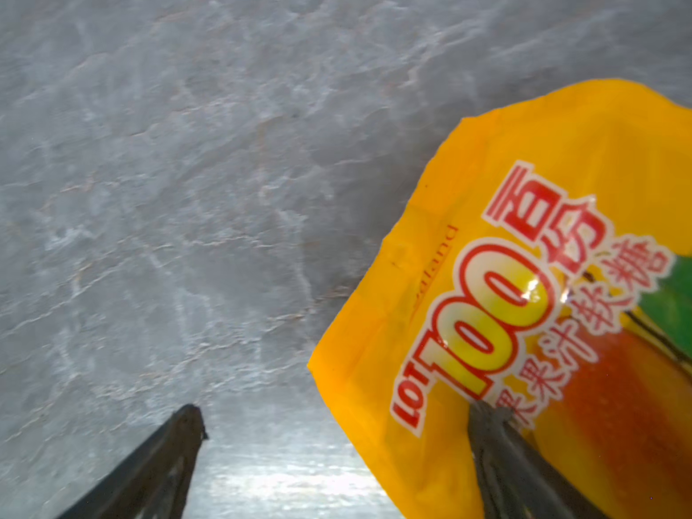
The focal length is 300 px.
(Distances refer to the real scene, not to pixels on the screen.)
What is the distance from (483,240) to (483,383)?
0.04m

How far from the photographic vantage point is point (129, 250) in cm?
16.2

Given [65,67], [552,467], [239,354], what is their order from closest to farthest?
1. [552,467]
2. [239,354]
3. [65,67]

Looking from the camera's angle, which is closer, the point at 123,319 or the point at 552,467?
the point at 552,467

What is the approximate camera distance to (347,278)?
5.66 inches

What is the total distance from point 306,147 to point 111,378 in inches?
6.22

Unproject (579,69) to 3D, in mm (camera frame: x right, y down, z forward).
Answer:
(100, -77, 133)

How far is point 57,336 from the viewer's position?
16.7 centimetres

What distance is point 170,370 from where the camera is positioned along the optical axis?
0.512 feet

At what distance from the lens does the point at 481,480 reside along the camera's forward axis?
90mm

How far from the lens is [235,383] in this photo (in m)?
0.15

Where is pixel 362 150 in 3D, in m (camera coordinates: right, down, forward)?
(0.008, -0.050, 0.145)

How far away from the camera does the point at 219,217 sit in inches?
6.07

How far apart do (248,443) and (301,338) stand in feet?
0.18

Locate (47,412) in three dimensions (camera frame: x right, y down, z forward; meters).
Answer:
(-0.171, 0.082, 0.167)

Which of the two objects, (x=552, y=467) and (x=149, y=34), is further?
(x=149, y=34)

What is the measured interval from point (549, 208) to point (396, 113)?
8.1 centimetres

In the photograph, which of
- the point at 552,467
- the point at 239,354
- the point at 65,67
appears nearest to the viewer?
the point at 552,467

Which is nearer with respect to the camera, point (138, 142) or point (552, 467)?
point (552, 467)

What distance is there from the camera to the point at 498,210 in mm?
95

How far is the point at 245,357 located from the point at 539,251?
131 mm

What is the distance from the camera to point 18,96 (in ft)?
0.58

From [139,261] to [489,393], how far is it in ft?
0.57
